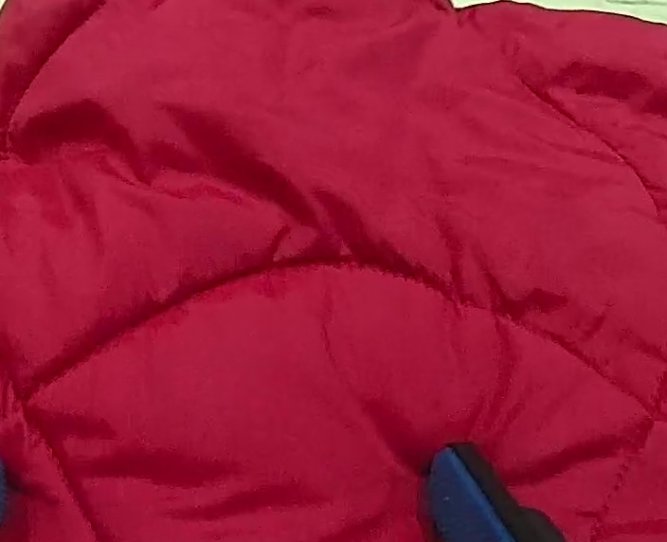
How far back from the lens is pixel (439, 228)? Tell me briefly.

Roughly 130 millimeters.

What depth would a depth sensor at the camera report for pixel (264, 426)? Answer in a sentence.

The depth is 104 millimeters.

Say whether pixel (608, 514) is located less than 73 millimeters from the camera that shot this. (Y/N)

N.

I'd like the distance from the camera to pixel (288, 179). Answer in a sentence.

Its depth is about 124 millimeters.

